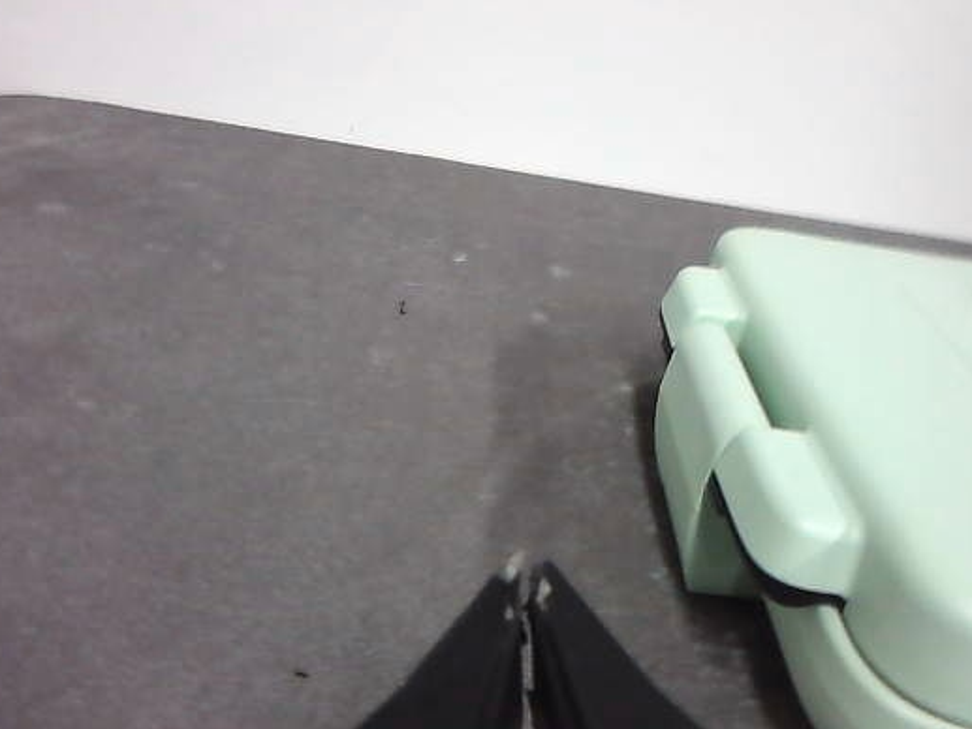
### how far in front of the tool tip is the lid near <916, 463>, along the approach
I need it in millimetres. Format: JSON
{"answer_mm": 117}

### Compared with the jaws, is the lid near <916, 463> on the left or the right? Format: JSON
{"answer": "right"}

